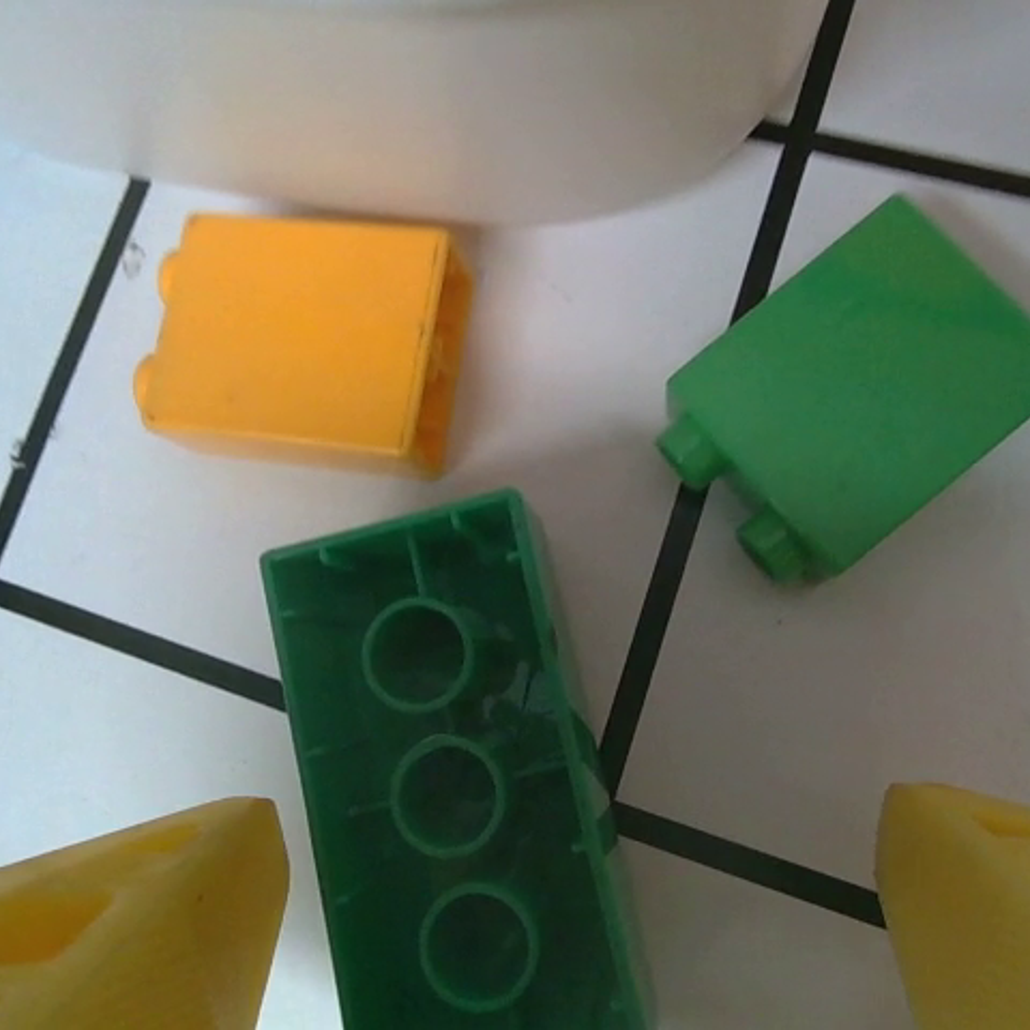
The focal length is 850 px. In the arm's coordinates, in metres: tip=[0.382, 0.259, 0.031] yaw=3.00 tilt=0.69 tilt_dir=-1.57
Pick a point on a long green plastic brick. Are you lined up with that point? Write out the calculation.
Long green plastic brick: at (451, 795)
Spot straight below the gripper: (582, 829)
Gap right in the image ≈ -0.016 m
Gap up in the image ≈ 0.004 m
Image right, in the arm's axes = (cos(yaw), sin(yaw)) = (cos(3.00), sin(3.00)) = (-0.990, 0.141)
Image up, in the arm's axes = (-sin(yaw), cos(yaw)) = (-0.141, -0.990)
Move = gap right * image right + gap up * image up = -0.016 * (-0.990, 0.141) + 0.004 * (-0.141, -0.990) = (0.015, -0.006) m
New position = tip + move = (0.382, 0.259) + (0.015, -0.006) = (0.397, 0.253) m
Distance to move = sqrt(0.015^2 + (-0.006)^2) = 0.016 m
Lined up (within 0.02 m)? 0.016 < 0.02, so yes
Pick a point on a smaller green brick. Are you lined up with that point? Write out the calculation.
Smaller green brick: at (870, 387)
Spot straight below the gripper: (582, 829)
Gap right in the image ≈ 0.036 m
Gap up in the image ≈ 0.051 m
Image right, in the arm's axes = (cos(yaw), sin(yaw)) = (cos(3.00), sin(3.00)) = (-0.990, 0.141)
Image up, in the arm's axes = (-sin(yaw), cos(yaw)) = (-0.141, -0.990)
Move = gap right * image right + gap up * image up = 0.036 * (-0.990, 0.141) + 0.051 * (-0.141, -0.990) = (-0.043, -0.045) m
New position = tip + move = (0.382, 0.259) + (-0.043, -0.045) = (0.339, 0.214) m
Distance to move = sqrt((-0.043)^2 + (-0.045)^2) = 0.062 m
Lined up (within 0.02 m)? 0.062 >= 0.02, so no
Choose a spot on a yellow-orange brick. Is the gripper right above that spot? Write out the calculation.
Yellow-orange brick: at (301, 344)
Spot straight below the gripper: (582, 829)
Gap right in the image ≈ -0.035 m
Gap up in the image ≈ 0.062 m
Image right, in the arm's axes = (cos(yaw), sin(yaw)) = (cos(3.00), sin(3.00)) = (-0.990, 0.141)
Image up, in the arm's axes = (-sin(yaw), cos(yaw)) = (-0.141, -0.990)
Move = gap right * image right + gap up * image up = -0.035 * (-0.990, 0.141) + 0.062 * (-0.141, -0.990) = (0.026, -0.066) m
New position = tip + move = (0.382, 0.259) + (0.026, -0.066) = (0.408, 0.193) m
Distance to move = sqrt(0.026^2 + (-0.066)^2) = 0.071 m
Lined up (within 0.02 m)? 0.071 >= 0.02, so no
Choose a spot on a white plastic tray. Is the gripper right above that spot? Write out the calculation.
White plastic tray: at (365, 108)
Spot straight below the gripper: (582, 829)
Gap right in the image ≈ -0.018 m
Gap up in the image ≈ 0.076 m
Image right, in the arm's axes = (cos(yaw), sin(yaw)) = (cos(3.00), sin(3.00)) = (-0.990, 0.141)
Image up, in the arm's axes = (-sin(yaw), cos(yaw)) = (-0.141, -0.990)
Move = gap right * image right + gap up * image up = -0.018 * (-0.990, 0.141) + 0.076 * (-0.141, -0.990) = (0.007, -0.078) m
New position = tip + move = (0.382, 0.259) + (0.007, -0.078) = (0.389, 0.181) m
Distance to move = sqrt(0.007^2 + (-0.078)^2) = 0.078 m
Lined up (within 0.02 m)? 0.078 >= 0.02, so no
